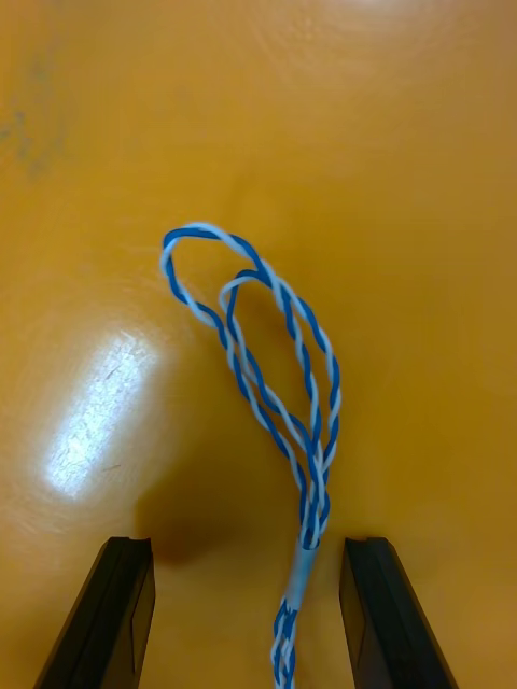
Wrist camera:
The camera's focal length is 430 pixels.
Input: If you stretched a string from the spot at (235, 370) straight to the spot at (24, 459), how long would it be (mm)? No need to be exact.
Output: Approximately 60 mm.
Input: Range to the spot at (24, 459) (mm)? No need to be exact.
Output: Approximately 106 mm.
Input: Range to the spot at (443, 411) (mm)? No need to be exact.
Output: Approximately 89 mm.
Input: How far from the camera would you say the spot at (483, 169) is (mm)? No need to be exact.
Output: Approximately 74 mm.
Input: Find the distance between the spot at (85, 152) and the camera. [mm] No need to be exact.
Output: Approximately 82 mm.
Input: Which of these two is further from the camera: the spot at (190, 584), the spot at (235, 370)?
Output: The spot at (190, 584).
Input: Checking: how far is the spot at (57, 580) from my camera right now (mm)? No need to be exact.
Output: Approximately 117 mm.
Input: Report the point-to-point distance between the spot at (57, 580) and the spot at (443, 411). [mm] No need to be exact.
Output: Approximately 111 mm.
